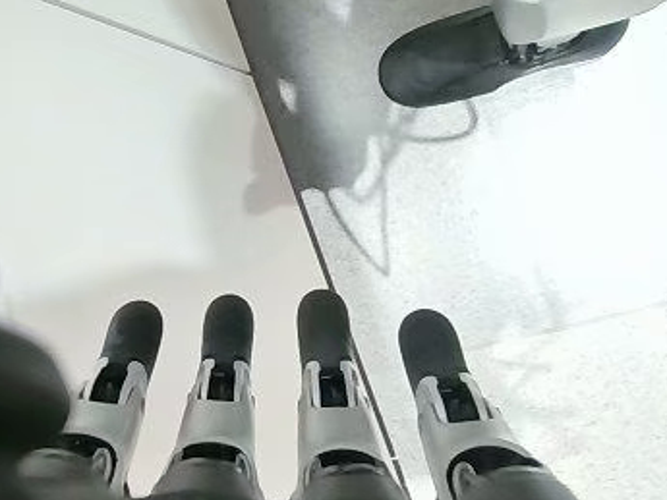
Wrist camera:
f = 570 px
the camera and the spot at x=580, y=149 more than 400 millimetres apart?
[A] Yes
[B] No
A
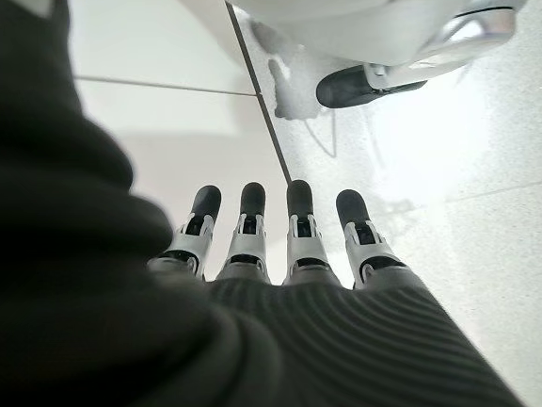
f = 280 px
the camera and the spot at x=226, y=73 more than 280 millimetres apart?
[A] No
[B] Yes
B
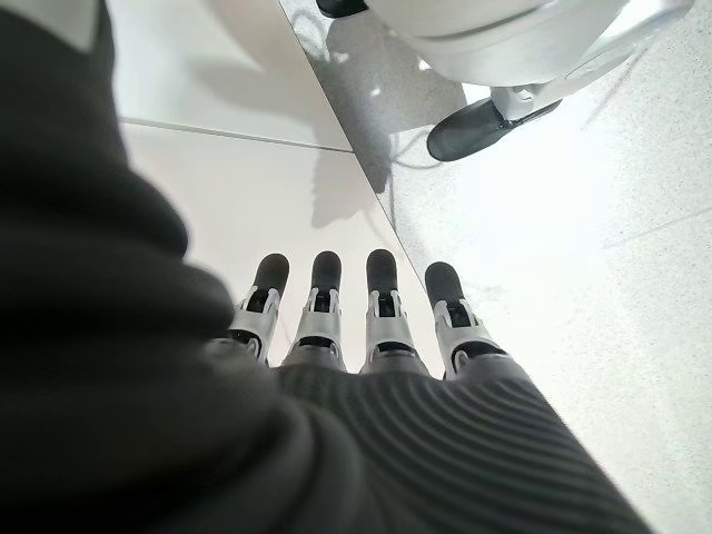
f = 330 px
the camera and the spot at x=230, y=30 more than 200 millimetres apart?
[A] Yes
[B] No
A
